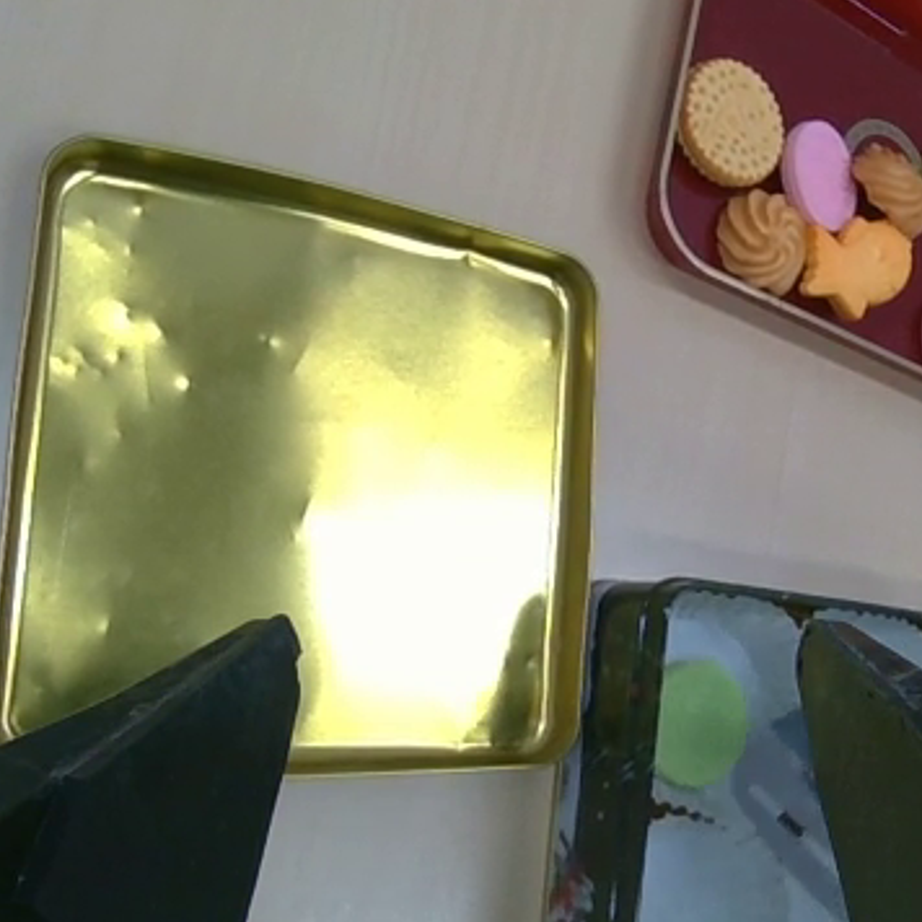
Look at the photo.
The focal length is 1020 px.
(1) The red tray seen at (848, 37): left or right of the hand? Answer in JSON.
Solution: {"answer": "right"}
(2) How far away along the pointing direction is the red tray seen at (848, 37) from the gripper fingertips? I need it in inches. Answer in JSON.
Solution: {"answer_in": 14}
